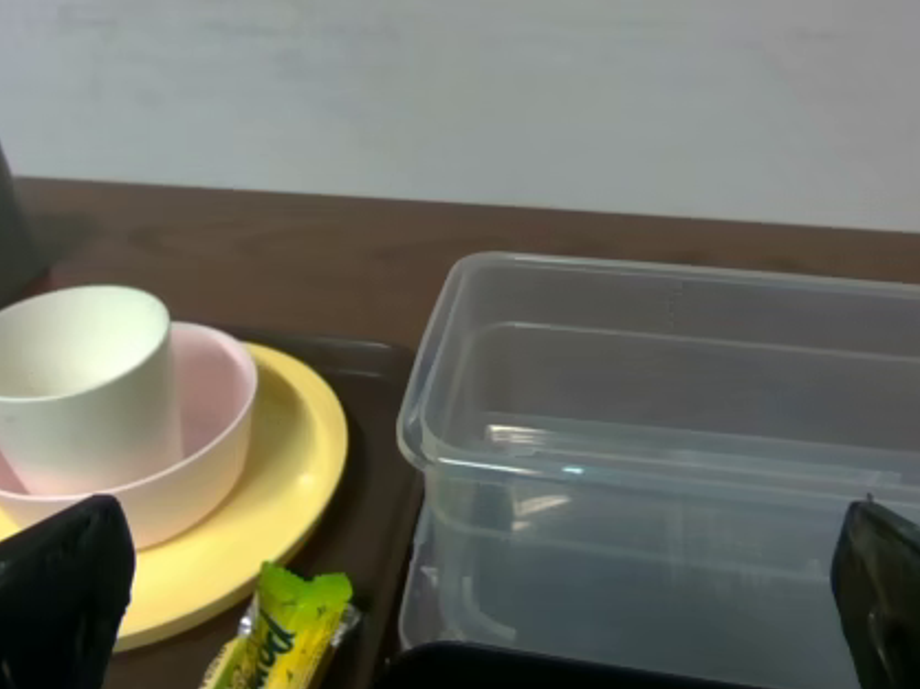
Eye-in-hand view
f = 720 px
(1) Tapping the white cup on its left edge sends it which way, toward the centre or away from the centre of the image?
(A) away from the centre
(B) toward the centre
Solution: (B)
(2) To protect a centred gripper from the pink bowl at (168, 500), on which side should a bumper pad go, right or left?
(A) right
(B) left
Solution: (B)
(3) If someone wants to set a spoon beside the white cup on the same side as the gripper, which side, left or right, in the camera's view should they use?
(A) left
(B) right
Solution: (B)
